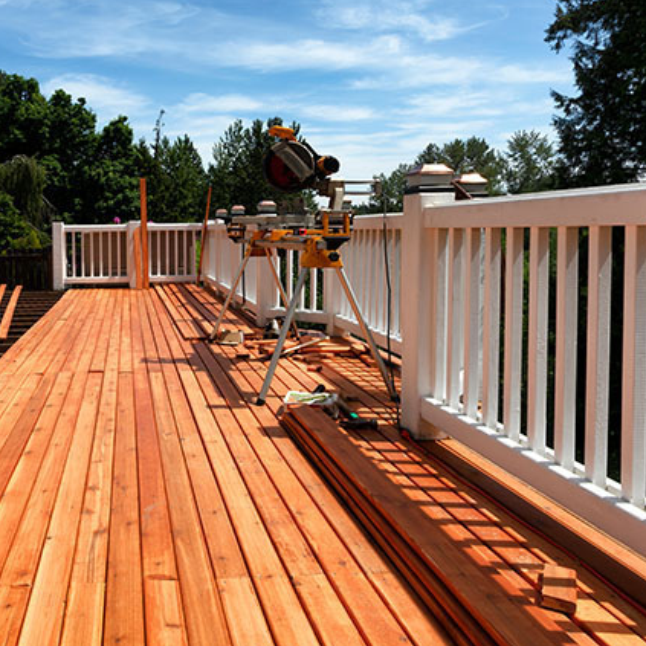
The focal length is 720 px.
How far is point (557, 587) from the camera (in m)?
1.599
